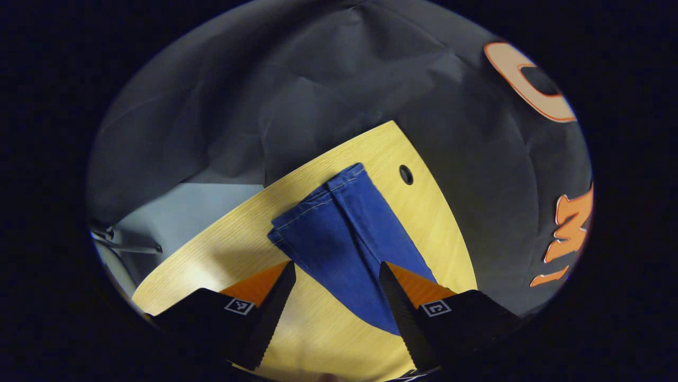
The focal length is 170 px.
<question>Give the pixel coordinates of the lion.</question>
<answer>No lion in this image</answer>
<question>Where in the image do you see the table, and how far from the camera (in mm)?</question>
<answer>(223, 250), 150 mm</answer>
